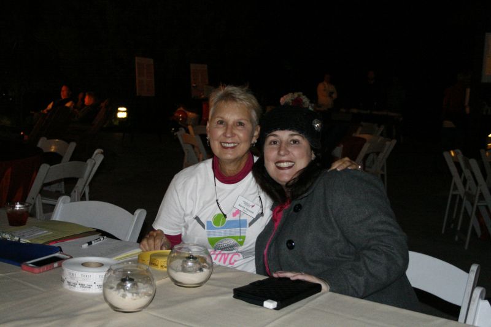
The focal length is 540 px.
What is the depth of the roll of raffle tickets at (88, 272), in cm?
160.6
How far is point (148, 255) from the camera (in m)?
1.914
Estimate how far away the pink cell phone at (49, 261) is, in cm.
180.2
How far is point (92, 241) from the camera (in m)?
2.136
